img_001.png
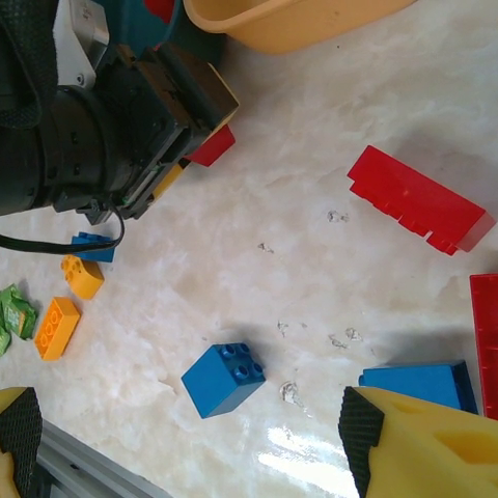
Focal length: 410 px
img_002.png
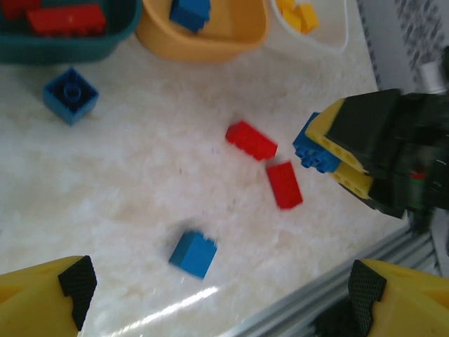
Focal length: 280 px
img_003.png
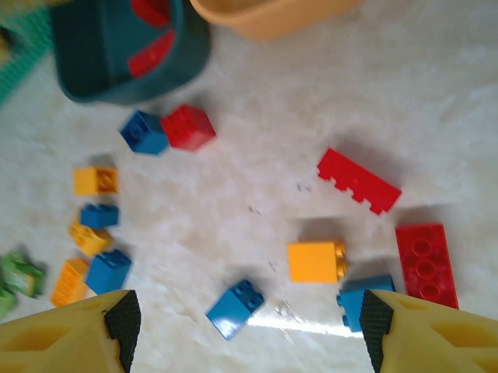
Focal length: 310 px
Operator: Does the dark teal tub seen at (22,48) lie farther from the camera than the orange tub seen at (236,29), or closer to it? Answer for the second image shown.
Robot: closer
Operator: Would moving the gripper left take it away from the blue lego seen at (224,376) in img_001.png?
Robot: yep
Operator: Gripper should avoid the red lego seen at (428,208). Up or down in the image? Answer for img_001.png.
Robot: down
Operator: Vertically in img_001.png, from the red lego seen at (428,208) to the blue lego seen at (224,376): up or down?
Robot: down
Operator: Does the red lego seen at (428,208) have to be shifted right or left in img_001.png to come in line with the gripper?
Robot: left
